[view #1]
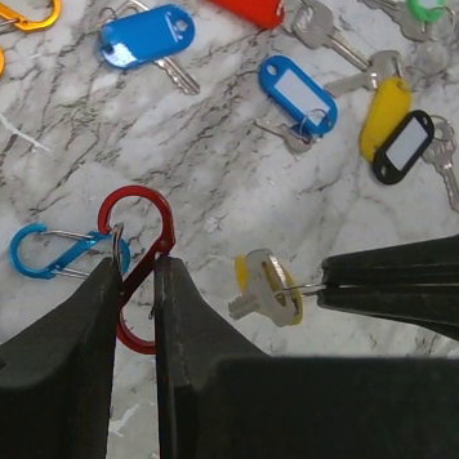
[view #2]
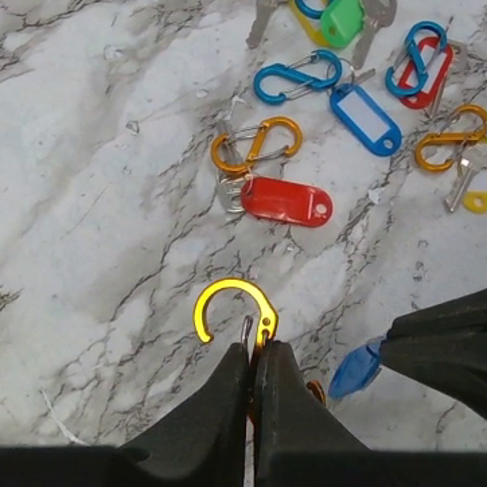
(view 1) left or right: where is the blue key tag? left
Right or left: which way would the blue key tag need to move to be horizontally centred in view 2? left
